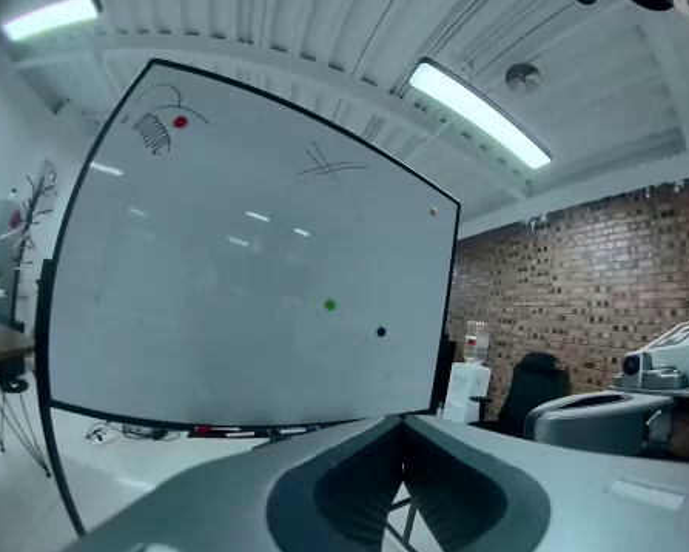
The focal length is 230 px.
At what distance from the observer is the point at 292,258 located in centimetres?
61.5

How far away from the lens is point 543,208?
1.79 metres

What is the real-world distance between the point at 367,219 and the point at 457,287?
8.262 feet

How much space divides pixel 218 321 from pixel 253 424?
27.2cm

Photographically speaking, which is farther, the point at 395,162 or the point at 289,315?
the point at 395,162

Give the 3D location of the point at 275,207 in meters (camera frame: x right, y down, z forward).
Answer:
(-0.180, -0.175, 0.606)

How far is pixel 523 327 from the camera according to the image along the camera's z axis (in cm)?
172.8

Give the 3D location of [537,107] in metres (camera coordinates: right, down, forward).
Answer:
(1.353, -1.373, 1.210)

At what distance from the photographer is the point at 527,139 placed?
3.804ft

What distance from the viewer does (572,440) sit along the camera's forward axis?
75 millimetres

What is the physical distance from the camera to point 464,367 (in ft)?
6.20

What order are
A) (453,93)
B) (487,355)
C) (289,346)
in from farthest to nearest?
1. (487,355)
2. (453,93)
3. (289,346)

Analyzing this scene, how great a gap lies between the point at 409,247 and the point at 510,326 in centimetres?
186.4

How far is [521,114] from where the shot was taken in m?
1.35

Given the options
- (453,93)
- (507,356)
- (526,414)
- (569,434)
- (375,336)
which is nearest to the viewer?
(569,434)

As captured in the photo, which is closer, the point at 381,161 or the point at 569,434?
the point at 569,434

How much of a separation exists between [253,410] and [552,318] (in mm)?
2217

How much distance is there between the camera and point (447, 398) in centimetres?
197.8

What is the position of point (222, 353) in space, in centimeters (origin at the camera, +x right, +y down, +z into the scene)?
(-29.3, 17.4, 52.4)

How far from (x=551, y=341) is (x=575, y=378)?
1.270ft

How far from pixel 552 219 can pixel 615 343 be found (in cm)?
129.7

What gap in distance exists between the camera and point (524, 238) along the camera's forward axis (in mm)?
1953

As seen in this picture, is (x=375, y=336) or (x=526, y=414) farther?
(x=526, y=414)
